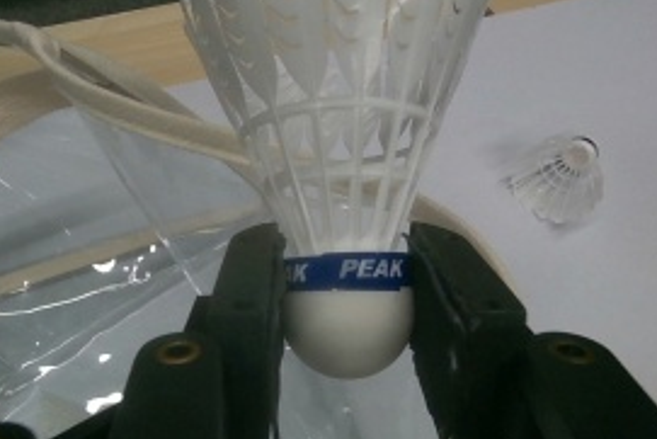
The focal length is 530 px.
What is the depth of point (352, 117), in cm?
8.9
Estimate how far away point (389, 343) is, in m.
0.093
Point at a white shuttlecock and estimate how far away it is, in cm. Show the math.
Position in the image: (556, 183)
Opposite edges: (530, 210), (595, 145)
Span in the image = √((595 - 530)² + (210 - 145)²) = 92 px
Physical span ≈ 7.0 cm
Depth = focal length · physical span / span in the image = 530 · 7.0 / 92 = 40.3 cm
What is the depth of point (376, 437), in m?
0.313
